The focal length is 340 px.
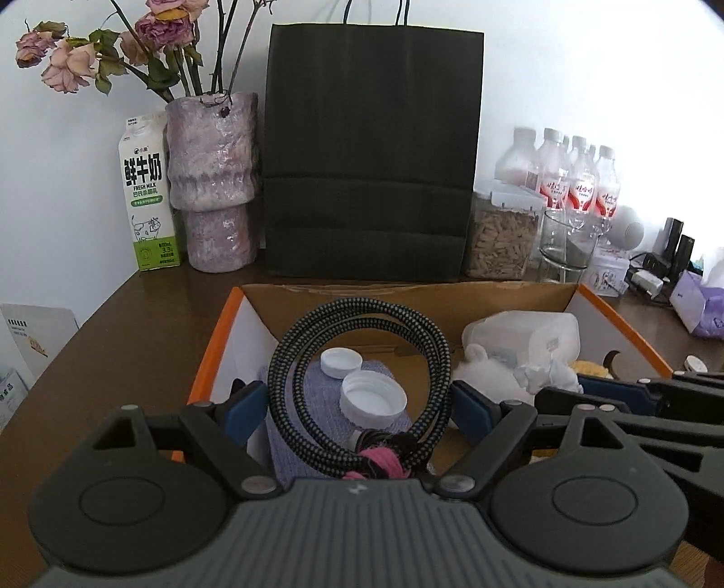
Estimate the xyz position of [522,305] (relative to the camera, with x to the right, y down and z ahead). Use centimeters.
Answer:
(15.7, 0.3, 29.9)

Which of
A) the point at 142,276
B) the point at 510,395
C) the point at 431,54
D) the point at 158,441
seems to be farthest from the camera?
the point at 142,276

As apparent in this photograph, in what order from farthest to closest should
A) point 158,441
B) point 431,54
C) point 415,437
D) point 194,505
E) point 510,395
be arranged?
point 431,54
point 510,395
point 415,437
point 158,441
point 194,505

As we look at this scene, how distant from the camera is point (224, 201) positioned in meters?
0.385

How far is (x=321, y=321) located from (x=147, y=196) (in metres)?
0.404

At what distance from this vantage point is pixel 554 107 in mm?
412

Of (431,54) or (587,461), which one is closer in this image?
(587,461)

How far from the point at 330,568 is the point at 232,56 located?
543 millimetres

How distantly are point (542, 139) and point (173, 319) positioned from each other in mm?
582

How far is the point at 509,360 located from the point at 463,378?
3.9cm

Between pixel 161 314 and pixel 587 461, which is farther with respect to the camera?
pixel 161 314

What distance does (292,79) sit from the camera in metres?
0.324

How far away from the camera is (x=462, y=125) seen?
338 mm

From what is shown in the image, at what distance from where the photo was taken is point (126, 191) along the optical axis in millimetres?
379

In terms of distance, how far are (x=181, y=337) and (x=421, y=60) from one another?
1.325 feet

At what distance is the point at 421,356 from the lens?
0.303m

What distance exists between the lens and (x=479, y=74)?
30.2 centimetres

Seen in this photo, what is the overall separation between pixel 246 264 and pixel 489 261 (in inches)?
13.33

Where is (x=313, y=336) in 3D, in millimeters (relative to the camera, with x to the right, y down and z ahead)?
(-20, 15, 151)

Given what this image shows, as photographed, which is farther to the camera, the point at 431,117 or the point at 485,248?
the point at 485,248

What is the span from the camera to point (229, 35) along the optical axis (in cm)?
35.0

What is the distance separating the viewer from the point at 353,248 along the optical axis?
0.423 m

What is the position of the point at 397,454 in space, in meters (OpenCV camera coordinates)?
(0.015, 0.057, 0.118)
